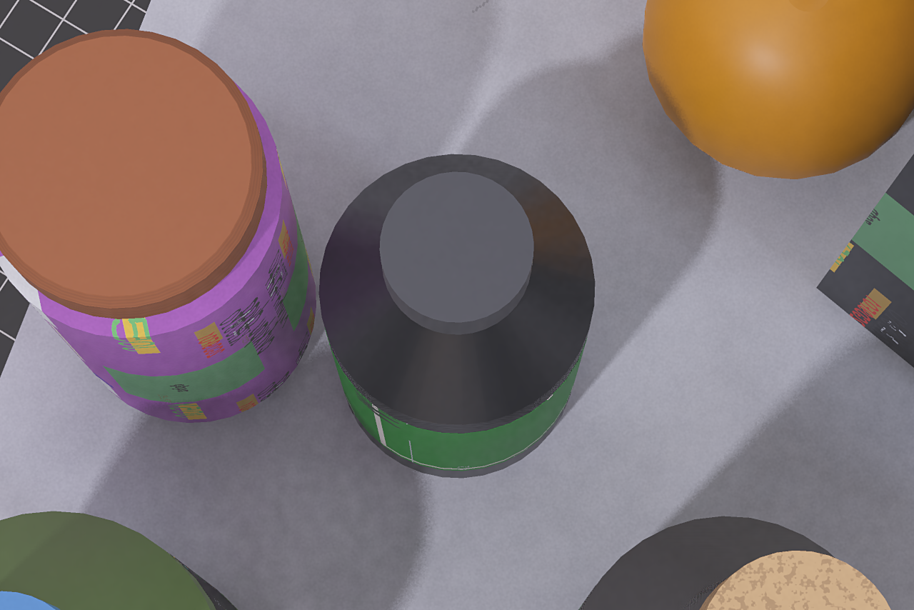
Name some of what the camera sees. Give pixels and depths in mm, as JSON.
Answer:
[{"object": "jar", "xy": [153, 223], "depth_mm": 457}]

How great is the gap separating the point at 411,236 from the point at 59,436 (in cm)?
16.0

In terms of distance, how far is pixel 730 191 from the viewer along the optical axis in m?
0.605

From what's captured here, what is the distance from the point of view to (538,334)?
491 millimetres

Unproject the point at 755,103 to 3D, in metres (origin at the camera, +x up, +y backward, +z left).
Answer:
(0.046, -0.552, -0.069)

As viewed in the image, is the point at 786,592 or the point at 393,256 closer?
the point at 786,592

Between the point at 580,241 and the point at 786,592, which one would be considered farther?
the point at 580,241

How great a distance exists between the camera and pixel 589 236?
1.976 ft

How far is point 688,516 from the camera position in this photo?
1.932ft

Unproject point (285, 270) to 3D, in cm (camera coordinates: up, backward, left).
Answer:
(0.7, -51.1, 3.6)

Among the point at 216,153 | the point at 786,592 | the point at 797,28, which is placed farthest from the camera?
the point at 797,28

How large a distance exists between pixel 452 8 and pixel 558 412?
0.374 ft

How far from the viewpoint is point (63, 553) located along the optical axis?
0.456 meters

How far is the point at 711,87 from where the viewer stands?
0.555 metres

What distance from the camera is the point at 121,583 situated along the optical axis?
1.490 ft

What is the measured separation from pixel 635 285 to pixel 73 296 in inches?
7.32

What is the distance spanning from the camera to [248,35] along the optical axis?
0.613m

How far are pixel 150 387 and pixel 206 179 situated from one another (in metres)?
0.090
